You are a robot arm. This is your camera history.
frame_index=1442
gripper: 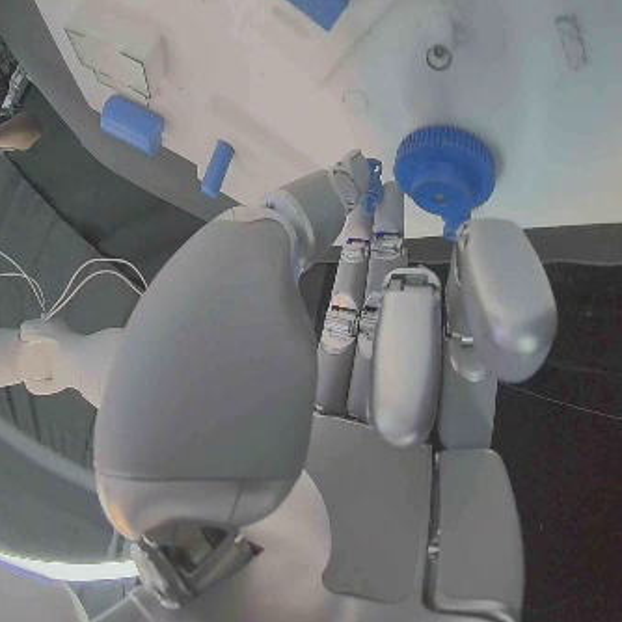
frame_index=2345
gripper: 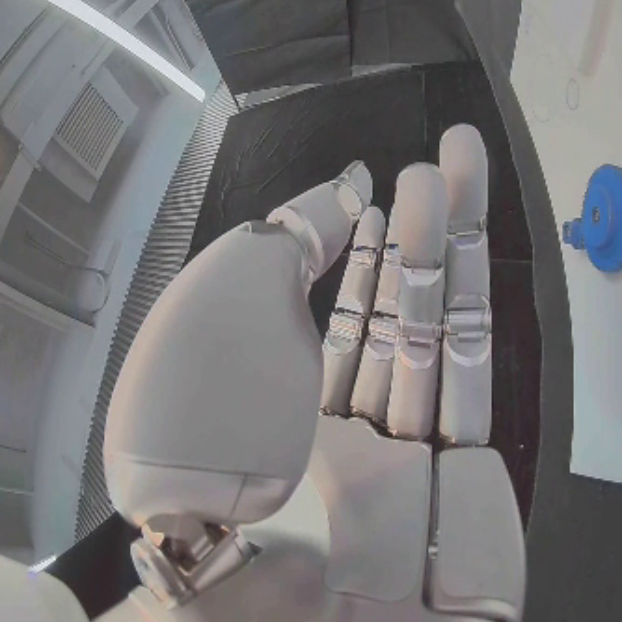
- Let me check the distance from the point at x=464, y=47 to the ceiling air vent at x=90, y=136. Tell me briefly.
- Roughly 240.6 centimetres.
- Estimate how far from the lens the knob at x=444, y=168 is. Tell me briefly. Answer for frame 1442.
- Close to 10.0 centimetres.
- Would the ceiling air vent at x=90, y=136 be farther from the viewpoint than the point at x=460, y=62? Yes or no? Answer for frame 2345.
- Yes.
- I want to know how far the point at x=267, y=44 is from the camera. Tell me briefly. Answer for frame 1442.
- Around 8.8 centimetres.
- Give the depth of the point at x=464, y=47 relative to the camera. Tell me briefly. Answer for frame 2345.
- Approximately 73.1 centimetres.
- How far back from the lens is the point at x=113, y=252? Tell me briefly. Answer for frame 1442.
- It's 87.4 centimetres away.
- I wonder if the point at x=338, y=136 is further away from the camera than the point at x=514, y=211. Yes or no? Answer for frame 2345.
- Yes.
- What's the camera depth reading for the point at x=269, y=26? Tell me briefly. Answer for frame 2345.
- Looks like 86.6 centimetres.
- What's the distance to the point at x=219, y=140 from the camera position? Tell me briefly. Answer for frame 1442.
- Its depth is about 17.2 centimetres.
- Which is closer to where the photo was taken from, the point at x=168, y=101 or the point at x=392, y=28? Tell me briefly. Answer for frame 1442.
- The point at x=392, y=28 is closer.
